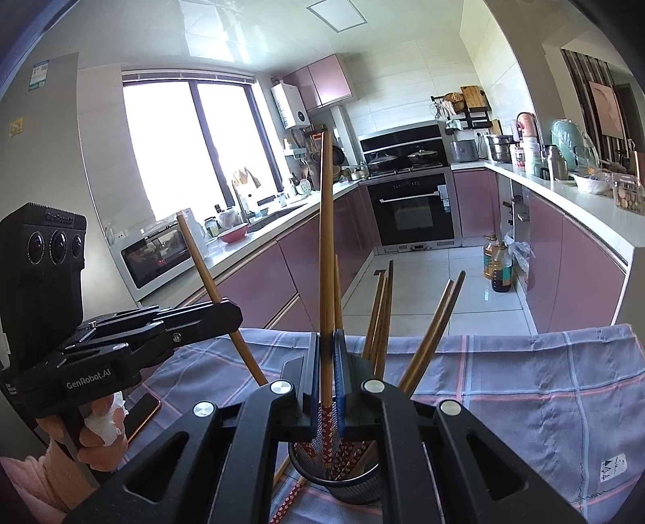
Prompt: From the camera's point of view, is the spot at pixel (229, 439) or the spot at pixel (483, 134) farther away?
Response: The spot at pixel (483, 134), by depth.

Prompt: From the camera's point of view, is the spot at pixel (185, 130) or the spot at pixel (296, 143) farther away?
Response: The spot at pixel (296, 143), by depth.

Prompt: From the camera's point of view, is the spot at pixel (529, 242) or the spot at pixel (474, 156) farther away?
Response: The spot at pixel (474, 156), by depth.

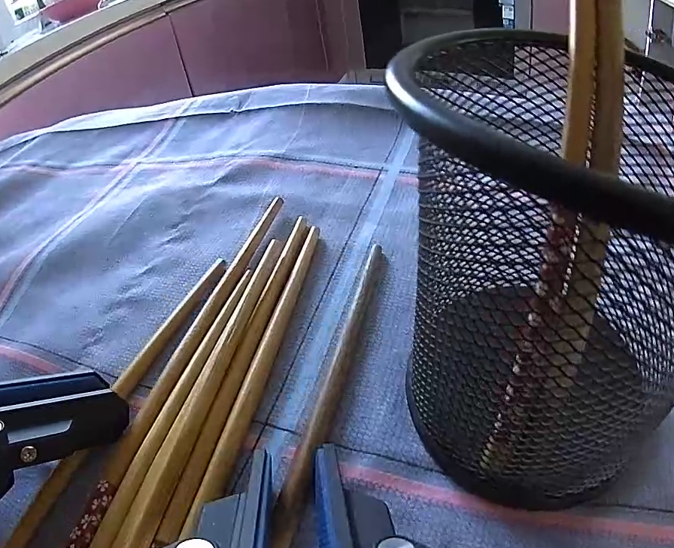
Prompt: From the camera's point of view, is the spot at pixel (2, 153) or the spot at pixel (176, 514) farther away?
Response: The spot at pixel (2, 153), by depth.

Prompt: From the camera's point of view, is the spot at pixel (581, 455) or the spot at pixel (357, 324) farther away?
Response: The spot at pixel (357, 324), by depth.

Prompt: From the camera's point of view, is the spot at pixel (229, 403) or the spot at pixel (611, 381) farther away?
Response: The spot at pixel (229, 403), by depth.

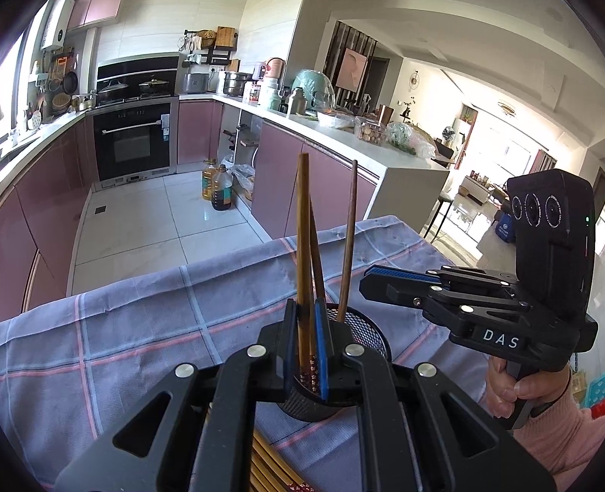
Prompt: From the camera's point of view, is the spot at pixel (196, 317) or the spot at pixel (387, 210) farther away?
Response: The spot at pixel (387, 210), by depth.

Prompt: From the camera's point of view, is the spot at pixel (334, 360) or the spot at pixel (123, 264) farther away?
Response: The spot at pixel (123, 264), by depth.

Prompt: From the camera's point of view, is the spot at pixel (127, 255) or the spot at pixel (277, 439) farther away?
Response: The spot at pixel (127, 255), by depth.

